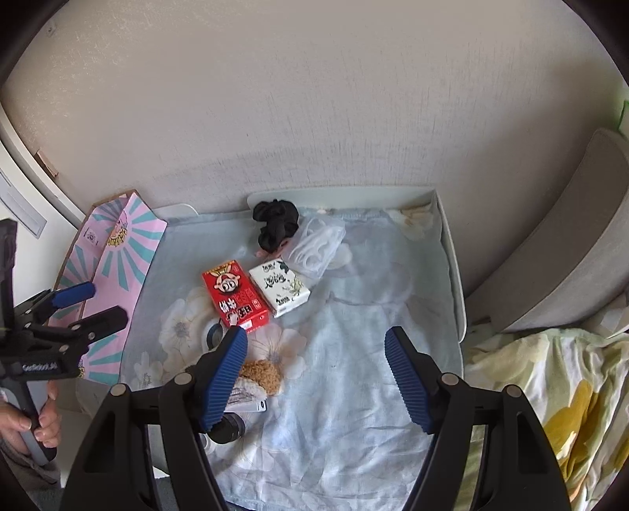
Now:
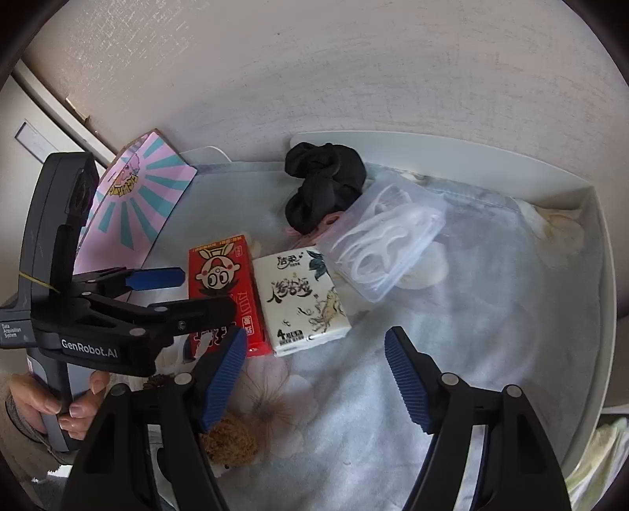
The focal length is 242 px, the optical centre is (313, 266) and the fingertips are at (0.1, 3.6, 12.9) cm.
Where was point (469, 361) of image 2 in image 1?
[375, 294]
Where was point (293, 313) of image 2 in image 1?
[280, 290]
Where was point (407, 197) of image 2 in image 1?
[323, 223]
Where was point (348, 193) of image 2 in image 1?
[290, 227]
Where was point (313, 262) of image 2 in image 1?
[281, 265]
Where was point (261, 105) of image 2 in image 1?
[227, 175]
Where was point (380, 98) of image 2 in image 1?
[303, 170]
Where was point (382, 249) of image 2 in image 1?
[315, 252]
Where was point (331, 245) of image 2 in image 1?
[288, 256]
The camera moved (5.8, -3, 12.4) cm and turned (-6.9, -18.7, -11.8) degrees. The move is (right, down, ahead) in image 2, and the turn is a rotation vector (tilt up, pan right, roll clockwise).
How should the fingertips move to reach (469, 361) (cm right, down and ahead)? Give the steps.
Same point in image 1: (375, 294)
Lens distortion: too large to triangulate
Depth ~ 11.0 cm
Right of the camera ~ 9.0 cm
Down from the camera ~ 5.4 cm
From the fingertips = (right, down, depth) - fingertips = (9.0, 5.4, 11.0) - (0.1, 3.6, 12.9) = (8.9, 1.8, -1.9) cm
Between the fingers? no
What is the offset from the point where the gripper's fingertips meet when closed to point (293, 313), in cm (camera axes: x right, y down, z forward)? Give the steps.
Same point in image 1: (280, 290)
Lens distortion: small
Without the rotation = (280, 290) rotated by (6.9, 18.7, 11.8) degrees = (358, 262)
Shift in x = 358 - 293 = 65 px
Pixels from centre = 358 - 313 = 45 px
Depth = (focal length * move right - pixels from centre * move ahead) / shift = (242 * 5.8 - 45 * 12.4) / 65 = (1403.6 - 558) / 65 = 845.6 / 65 = 13.0 cm
Right of the camera = (x - centre x) * depth / focal length = (293 - 313) * 13.0 / 242 = -1.1 cm
Down from the camera = (y - centre y) * depth / focal length = (313 - 266) * 13.0 / 242 = 2.5 cm
From the fingertips = (right, down, depth) - fingertips = (-1.1, 2.5, 13.0) - (0.1, 3.6, 12.9) = (-1.2, -1.1, 0.1) cm
Between the fingers? maybe
